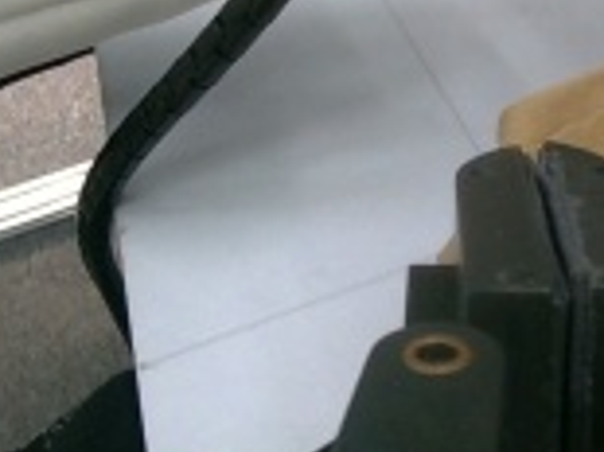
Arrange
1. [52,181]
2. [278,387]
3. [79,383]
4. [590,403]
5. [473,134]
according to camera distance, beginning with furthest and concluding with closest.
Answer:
[52,181], [79,383], [473,134], [278,387], [590,403]

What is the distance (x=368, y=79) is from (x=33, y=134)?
1.178 m

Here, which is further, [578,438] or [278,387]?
[278,387]

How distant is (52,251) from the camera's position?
120.4 cm

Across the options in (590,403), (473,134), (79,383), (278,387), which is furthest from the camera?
(79,383)

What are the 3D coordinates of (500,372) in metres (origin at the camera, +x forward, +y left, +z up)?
(0.067, -0.016, -0.012)

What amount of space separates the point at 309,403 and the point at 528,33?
15.0cm

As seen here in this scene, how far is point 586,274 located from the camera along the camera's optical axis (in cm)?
7.6

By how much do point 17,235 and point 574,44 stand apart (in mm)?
1075

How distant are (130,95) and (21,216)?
0.989m

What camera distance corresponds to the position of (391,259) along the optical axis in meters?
0.232

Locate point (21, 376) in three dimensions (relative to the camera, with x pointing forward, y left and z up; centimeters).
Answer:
(107.9, 32.0, -17.3)

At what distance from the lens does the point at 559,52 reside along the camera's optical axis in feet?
0.891

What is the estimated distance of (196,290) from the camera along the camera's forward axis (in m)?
0.242

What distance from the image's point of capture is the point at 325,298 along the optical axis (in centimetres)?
22.9

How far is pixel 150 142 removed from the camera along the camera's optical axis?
0.248 m

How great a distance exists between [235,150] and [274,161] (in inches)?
0.60

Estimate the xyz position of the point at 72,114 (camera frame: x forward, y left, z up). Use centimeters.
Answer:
(139.6, 35.0, 17.6)

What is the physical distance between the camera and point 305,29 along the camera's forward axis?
0.311 m

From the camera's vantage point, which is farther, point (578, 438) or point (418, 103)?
point (418, 103)

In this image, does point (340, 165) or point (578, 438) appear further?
point (340, 165)

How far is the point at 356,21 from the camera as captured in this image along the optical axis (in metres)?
0.307

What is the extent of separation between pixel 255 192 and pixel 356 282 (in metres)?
0.050
